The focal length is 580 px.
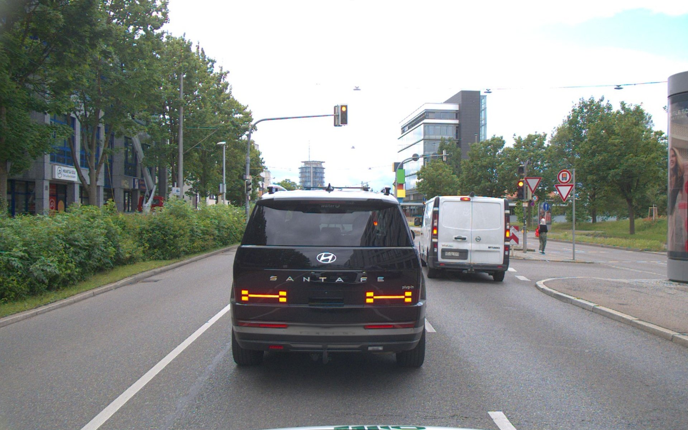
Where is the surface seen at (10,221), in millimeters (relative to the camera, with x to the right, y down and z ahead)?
(-5839, 173, 9970)

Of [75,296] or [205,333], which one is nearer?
[205,333]

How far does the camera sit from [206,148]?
4573cm

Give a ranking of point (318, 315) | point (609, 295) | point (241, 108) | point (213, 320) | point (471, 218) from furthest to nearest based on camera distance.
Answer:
point (241, 108) → point (471, 218) → point (609, 295) → point (213, 320) → point (318, 315)

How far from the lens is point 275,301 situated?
4.88 m

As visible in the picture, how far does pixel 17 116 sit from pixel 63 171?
572 inches

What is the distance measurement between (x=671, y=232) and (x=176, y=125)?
36017 millimetres

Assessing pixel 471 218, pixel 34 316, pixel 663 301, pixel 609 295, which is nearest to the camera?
pixel 34 316

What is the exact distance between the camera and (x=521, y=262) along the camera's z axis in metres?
21.1

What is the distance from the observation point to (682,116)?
13845 mm

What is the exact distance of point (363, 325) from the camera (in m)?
4.77

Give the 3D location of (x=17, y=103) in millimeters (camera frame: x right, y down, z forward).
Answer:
(-10611, -3287, 18504)

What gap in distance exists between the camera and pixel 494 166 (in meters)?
64.6

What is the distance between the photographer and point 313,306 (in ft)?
16.1

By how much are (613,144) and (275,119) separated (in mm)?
32364

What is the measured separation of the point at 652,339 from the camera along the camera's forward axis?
736 cm

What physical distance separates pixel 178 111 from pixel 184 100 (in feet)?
4.57

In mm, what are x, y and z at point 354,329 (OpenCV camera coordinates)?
(38, 969, 4995)

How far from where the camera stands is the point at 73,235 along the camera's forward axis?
1188cm

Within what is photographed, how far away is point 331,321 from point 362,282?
1.31ft

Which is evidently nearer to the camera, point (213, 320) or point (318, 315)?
point (318, 315)

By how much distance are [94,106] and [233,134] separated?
19.3 m

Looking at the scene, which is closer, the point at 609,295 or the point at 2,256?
the point at 2,256
